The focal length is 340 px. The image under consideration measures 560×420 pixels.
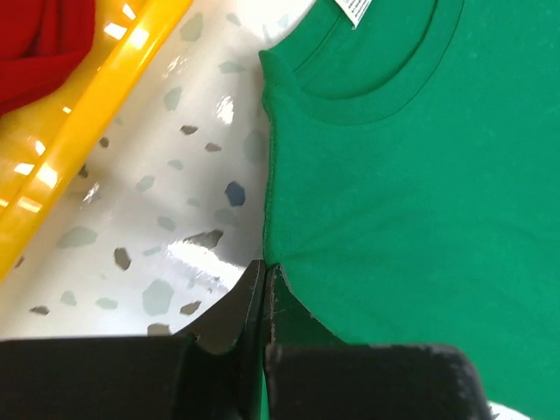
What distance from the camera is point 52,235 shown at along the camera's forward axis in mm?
182

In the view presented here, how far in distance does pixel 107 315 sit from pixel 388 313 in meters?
0.18

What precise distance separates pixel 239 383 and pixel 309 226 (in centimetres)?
15.8

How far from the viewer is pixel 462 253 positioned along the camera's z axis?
0.24m

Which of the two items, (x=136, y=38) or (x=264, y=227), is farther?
(x=264, y=227)

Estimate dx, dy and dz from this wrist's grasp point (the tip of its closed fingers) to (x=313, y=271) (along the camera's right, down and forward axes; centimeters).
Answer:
(2.6, 1.3, 7.0)

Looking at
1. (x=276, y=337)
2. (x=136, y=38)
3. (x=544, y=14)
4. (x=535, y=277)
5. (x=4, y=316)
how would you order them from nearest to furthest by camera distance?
1. (x=276, y=337)
2. (x=136, y=38)
3. (x=4, y=316)
4. (x=544, y=14)
5. (x=535, y=277)

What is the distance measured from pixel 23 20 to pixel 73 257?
11.5 cm

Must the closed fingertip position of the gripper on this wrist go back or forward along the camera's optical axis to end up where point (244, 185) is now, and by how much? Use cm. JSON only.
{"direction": "forward", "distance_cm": 6.1}

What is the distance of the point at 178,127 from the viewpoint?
0.621 ft

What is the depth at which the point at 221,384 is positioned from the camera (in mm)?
49

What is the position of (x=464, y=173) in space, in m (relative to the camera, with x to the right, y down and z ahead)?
(0.121, -0.027, 0.230)

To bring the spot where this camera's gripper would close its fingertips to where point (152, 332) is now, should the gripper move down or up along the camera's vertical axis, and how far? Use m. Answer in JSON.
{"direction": "down", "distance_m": 0.051}

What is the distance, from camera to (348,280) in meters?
0.23

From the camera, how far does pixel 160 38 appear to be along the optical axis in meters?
0.12

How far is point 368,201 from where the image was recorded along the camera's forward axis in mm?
217

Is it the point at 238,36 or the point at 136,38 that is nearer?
the point at 136,38

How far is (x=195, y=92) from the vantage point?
0.19 metres

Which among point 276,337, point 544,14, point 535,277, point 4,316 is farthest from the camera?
point 535,277

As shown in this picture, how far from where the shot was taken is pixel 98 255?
191 mm

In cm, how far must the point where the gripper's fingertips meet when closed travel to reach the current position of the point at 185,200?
7.9

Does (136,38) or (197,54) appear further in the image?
(197,54)

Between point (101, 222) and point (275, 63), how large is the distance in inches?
5.14

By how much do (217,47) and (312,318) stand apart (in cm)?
16.0

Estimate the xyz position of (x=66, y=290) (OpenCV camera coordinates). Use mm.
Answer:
(-124, 44, 190)

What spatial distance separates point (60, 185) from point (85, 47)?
7.1 cm

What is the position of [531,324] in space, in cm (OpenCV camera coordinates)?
(19.3, 8.7, 26.4)
